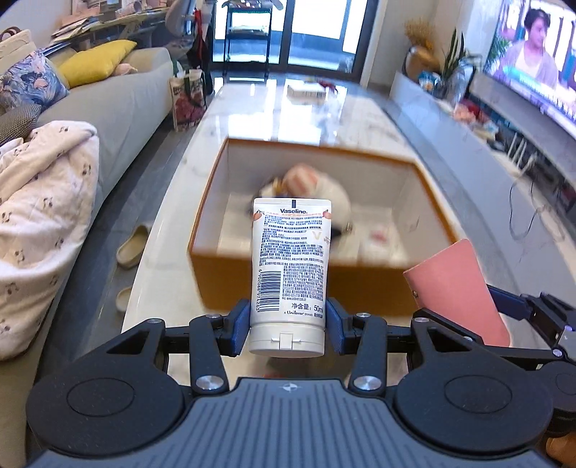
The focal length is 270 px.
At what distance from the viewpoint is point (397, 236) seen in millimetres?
402

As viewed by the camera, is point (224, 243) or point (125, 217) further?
point (125, 217)

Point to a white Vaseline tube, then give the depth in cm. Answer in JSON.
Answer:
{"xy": [291, 266], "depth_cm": 13.2}

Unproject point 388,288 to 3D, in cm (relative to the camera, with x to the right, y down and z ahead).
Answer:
(10.2, 4.7, 25.5)

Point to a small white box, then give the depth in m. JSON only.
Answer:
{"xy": [306, 93], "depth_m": 0.793}

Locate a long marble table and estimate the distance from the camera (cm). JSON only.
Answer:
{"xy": [252, 108], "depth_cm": 67.5}

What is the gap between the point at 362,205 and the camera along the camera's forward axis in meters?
0.432

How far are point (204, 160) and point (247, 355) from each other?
36.9 centimetres

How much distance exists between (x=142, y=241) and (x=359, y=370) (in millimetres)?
892

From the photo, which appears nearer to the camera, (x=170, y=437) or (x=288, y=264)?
(x=170, y=437)

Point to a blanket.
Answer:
[43,202]

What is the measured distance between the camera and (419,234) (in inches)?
13.79

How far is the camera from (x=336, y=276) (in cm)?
23.8

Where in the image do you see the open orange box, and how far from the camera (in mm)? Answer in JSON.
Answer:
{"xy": [230, 284], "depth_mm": 247}

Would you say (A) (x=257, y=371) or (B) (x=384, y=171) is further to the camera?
(B) (x=384, y=171)

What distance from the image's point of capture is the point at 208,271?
0.755 feet

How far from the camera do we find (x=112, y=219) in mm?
865

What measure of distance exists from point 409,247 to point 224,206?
0.278m

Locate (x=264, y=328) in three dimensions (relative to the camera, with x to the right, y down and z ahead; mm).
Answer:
(-11, 42, 126)

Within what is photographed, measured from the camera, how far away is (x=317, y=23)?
212.0 centimetres

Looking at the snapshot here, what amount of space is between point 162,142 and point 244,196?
1096 mm

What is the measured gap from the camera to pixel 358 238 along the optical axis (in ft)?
1.294
